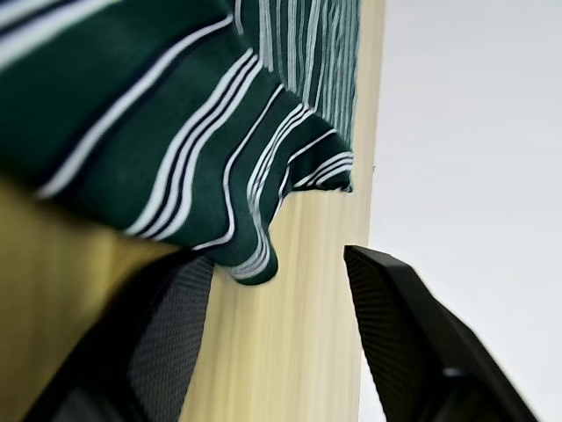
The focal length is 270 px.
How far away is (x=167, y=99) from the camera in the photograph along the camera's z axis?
7.8cm

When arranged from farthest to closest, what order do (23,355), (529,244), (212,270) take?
(529,244), (212,270), (23,355)

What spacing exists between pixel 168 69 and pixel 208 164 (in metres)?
0.029

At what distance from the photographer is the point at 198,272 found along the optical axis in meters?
0.081

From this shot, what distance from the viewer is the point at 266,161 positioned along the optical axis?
0.389 feet

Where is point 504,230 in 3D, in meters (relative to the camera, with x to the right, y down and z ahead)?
(0.459, 0.009, 0.544)

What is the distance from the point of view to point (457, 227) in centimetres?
57.6

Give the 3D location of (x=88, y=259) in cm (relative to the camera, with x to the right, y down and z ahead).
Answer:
(-5.2, 0.9, 7.3)

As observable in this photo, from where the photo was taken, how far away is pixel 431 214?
593 millimetres

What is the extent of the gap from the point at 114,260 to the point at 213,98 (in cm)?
5.9

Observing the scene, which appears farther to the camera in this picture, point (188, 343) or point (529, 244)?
point (529, 244)

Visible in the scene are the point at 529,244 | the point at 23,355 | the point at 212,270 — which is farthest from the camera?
the point at 529,244

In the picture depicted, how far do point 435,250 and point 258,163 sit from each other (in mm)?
593

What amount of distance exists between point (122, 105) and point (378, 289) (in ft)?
0.273

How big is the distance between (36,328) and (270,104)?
0.353 ft

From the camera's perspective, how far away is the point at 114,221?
7.2 centimetres

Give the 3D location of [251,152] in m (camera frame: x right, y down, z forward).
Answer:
(-0.011, -0.030, 0.108)

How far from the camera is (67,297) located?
6.9cm

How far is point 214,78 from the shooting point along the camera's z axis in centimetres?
8.6

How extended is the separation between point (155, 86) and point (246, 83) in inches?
1.38

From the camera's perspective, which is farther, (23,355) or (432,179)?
(432,179)

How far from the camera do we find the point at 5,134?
0.052 meters
